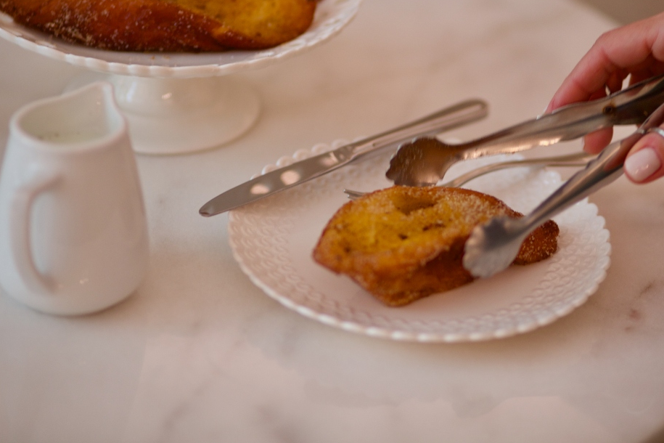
Along the camera's viewing axis, the metal tongs located at 544,133 is 0.600 m out.
Measured from the camera, the white ceramic pitcher is 0.481 m away.
The white cake stand is at a depth of 0.649 m.
Point 592,354 has a depth from the camera of 0.529 m.
The camera sees point 387,263 at a depth of 0.516 m.
